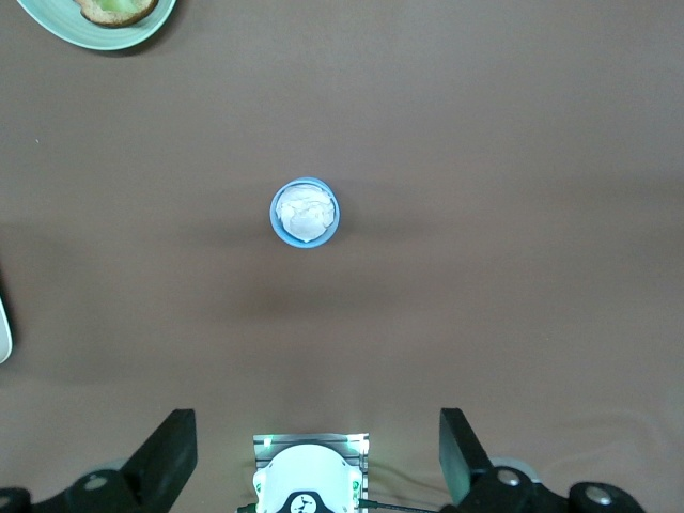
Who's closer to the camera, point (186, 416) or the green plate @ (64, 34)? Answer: point (186, 416)
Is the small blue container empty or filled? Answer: It is filled with something white.
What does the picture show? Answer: A robot gripper is above a brownish-grey surface with a small round blue container of something white, part of a pale green plate holding bread with a green topping, and the edge of a white object at the left.
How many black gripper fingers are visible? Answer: Two
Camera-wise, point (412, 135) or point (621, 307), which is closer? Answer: point (412, 135)
